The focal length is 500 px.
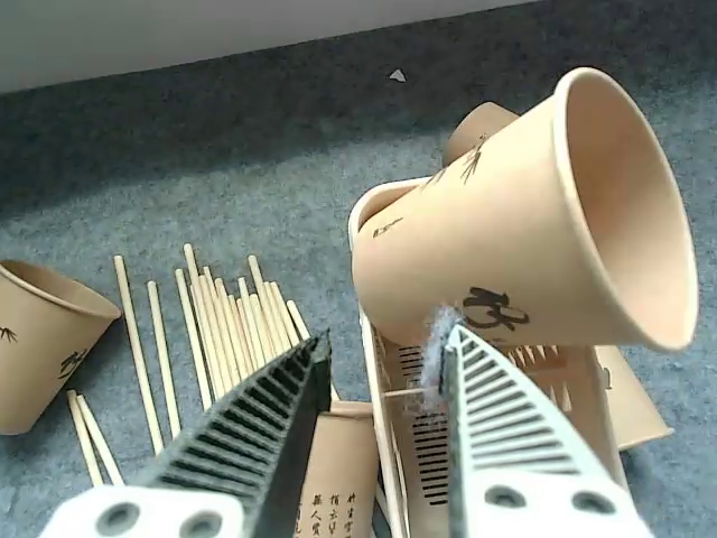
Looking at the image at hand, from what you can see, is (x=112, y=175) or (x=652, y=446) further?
(x=112, y=175)

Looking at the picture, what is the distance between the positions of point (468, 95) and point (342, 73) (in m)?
0.10

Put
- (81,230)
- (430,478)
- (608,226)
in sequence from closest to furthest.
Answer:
(608,226) < (430,478) < (81,230)

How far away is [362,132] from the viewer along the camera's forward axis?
37.4 cm

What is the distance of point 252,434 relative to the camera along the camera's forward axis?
0.316ft

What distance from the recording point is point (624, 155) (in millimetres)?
165

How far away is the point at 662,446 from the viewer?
0.30 meters

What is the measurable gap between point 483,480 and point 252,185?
0.32 metres

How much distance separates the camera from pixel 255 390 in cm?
10.9

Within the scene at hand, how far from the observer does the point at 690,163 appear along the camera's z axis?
351 mm

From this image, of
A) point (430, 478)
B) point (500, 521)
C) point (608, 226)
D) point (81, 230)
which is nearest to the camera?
point (500, 521)

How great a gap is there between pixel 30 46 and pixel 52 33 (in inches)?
0.93

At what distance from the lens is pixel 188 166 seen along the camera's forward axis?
1.227 feet

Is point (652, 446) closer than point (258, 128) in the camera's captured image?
Yes

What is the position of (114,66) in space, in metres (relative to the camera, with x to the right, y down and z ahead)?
(-0.191, -0.159, 0.399)

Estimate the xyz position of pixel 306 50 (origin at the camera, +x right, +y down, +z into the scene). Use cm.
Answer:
(-4.0, -17.1, 39.8)

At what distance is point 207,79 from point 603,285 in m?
0.36

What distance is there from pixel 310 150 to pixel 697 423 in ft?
1.00

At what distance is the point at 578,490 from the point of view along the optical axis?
0.250ft

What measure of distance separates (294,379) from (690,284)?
0.404 feet

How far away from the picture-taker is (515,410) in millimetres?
98

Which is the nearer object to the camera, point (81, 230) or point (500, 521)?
point (500, 521)

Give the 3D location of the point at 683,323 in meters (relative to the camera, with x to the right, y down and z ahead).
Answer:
(0.094, 0.016, 0.146)
